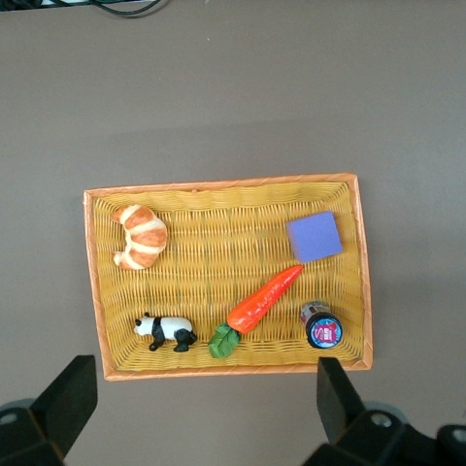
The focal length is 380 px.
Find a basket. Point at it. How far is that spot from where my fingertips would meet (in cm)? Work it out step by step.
Where the fingertips would meet: pixel (206, 379), depth ≈ 16.4 cm
Basket: pixel (228, 245), depth ≈ 59.8 cm
Forward = object depth − fingertip depth = 59.8 − 16.4 = 43.4 cm
Right of the fingertips ≈ 0.8 cm
Down from the fingertips ≈ -5.0 cm
Straight-line distance = √(forward² + right² + down²) = √(43.4² + 0.8² + (-5.0)²) = 43.7 cm
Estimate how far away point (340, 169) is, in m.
0.59
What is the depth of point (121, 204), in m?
0.57
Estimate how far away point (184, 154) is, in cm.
59.7
